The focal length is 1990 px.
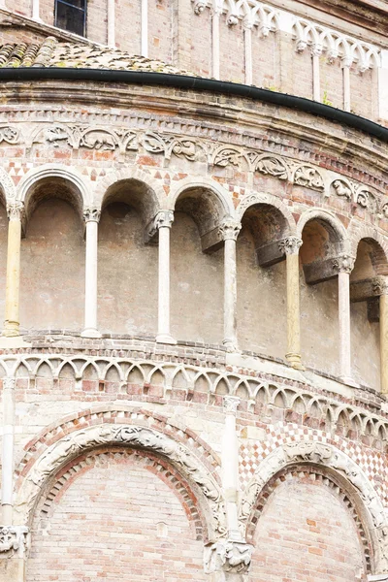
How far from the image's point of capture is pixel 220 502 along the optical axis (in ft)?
80.1

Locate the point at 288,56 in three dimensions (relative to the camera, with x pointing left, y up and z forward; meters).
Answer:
(-1.48, 3.66, 31.08)

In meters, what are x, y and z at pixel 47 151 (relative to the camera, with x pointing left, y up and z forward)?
(1.89, 1.79, 25.66)

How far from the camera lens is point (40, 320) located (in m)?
25.5

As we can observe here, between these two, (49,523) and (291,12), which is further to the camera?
(291,12)

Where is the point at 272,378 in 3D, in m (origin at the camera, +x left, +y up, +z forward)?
(-1.00, -1.12, 25.39)

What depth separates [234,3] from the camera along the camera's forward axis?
101 feet

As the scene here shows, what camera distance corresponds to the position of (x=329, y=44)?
31688 mm

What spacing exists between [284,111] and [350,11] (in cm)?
596

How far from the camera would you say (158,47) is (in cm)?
3011

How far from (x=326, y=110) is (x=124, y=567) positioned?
692 centimetres

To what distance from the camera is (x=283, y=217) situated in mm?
26312

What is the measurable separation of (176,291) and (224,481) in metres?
2.88

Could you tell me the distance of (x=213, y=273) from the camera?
2642 cm

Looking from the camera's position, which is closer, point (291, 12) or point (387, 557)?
point (387, 557)

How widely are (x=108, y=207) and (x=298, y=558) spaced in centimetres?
521

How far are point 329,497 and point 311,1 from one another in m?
9.26

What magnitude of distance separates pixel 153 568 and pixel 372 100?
1068 cm

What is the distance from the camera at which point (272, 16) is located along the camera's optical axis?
102 feet

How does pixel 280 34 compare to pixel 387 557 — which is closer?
pixel 387 557

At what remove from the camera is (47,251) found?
84.9ft
